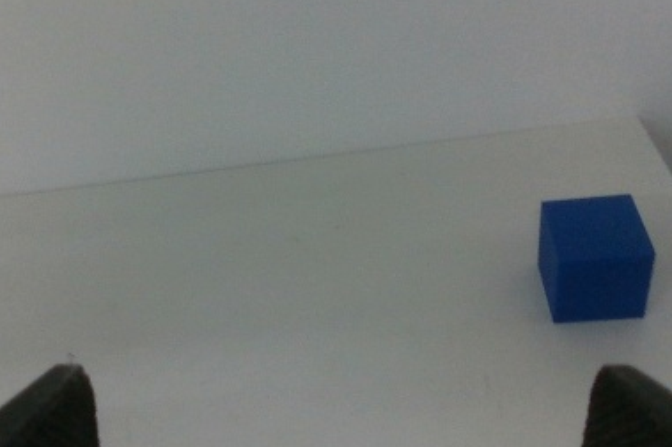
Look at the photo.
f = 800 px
How wide is the blue cube from the gripper's point of view? Give it in cm. Round it. 7 centimetres
